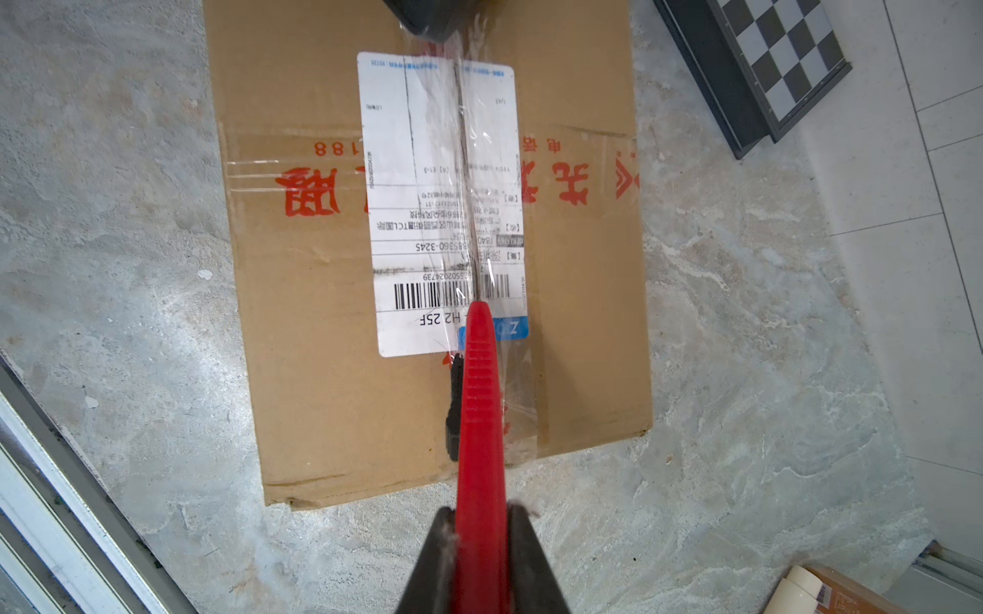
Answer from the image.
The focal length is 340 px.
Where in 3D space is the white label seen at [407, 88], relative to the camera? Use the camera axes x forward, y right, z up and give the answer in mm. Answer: 150, -29, 99
